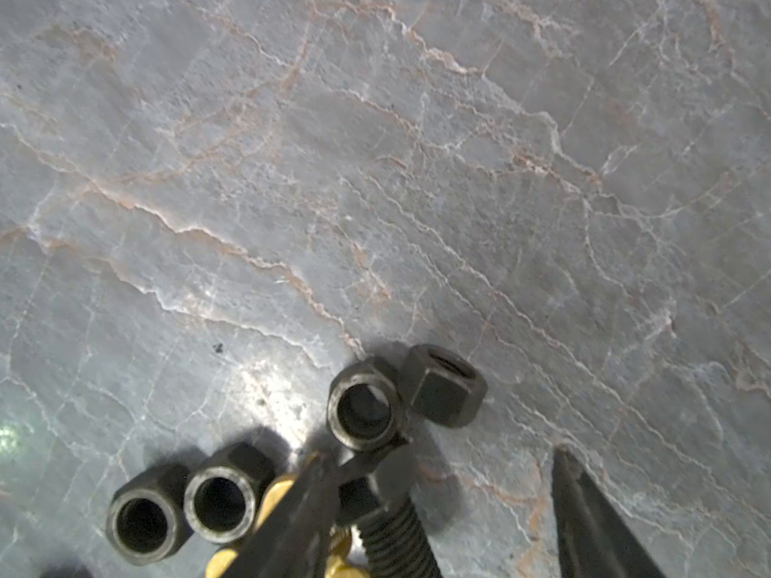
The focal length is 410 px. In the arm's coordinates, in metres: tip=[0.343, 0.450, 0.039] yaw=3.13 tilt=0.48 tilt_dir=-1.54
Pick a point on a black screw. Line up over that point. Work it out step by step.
Black screw: pixel (405, 551)
Spot straight below the gripper: (452, 440)
Offset right in the picture ≈ -0.012 m
Offset up in the picture ≈ -0.021 m
Picture right, in the arm's axes = (cos(yaw), sin(yaw)) = (cos(3.13), sin(3.13)) = (-1.000, 0.012)
Picture up, in the arm's axes = (-sin(yaw), cos(yaw)) = (-0.012, -1.000)
Move = offset right × picture right + offset up × picture up = -0.012 × (-1.000, 0.012) + (-0.021) × (-0.012, -1.000) = (0.012, 0.021) m
New position = tip + move = (0.343, 0.450) + (0.012, 0.021) = (0.355, 0.471) m
Distance to move = √(0.012² + 0.021²) = 0.024 m
Lined up already (within 0.02 m)? 0.024 ≥ 0.02, so no
